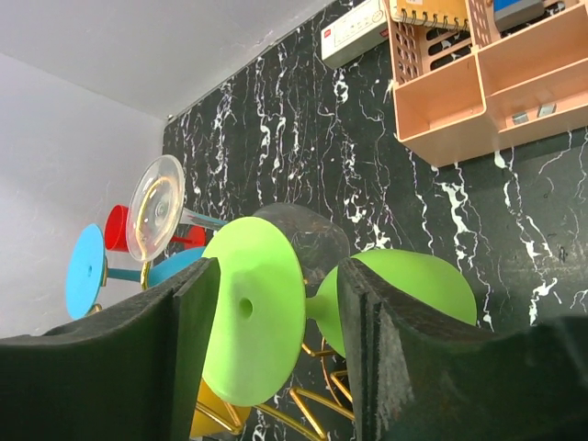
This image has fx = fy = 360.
which farther the point at (29, 32) vs the point at (341, 280):
point at (29, 32)
the point at (208, 273) depth (millimeters):
131
the point at (537, 65) observed depth (millimeters):
326
the point at (165, 108) distance from viewpoint (millimeters):
935
